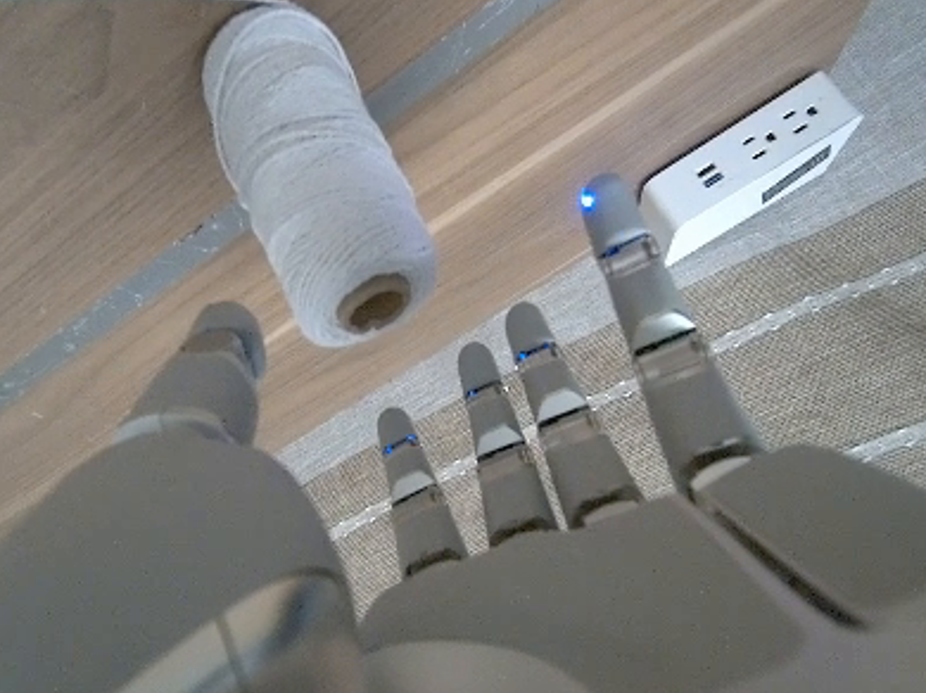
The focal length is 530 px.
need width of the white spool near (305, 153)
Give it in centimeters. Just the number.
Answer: 4.6
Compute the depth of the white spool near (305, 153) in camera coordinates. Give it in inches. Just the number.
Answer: 6.0
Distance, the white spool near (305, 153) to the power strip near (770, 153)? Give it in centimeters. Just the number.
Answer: 36.3
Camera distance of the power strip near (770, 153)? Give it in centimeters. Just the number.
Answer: 36.8
